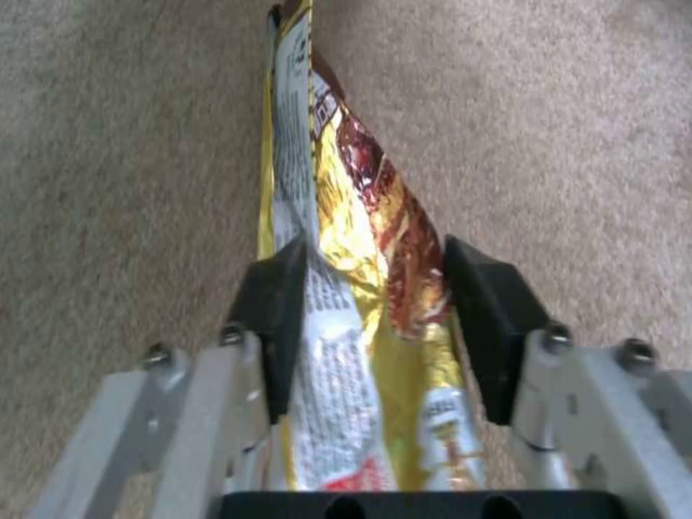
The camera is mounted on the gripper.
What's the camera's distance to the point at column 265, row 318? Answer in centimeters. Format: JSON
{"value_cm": 9.1}
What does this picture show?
A robot gripper's two black-tipped fingers are on either side of a shiny gold, brown and white wrapper, above a beige carpet-like surface.
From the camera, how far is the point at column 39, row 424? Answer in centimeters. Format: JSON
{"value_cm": 13.4}
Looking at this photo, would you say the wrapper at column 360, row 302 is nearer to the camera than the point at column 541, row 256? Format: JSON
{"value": true}
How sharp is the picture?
The picture is rather soft and blurry, so the small print can't be read.
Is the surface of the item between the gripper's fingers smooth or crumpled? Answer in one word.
Crumpled
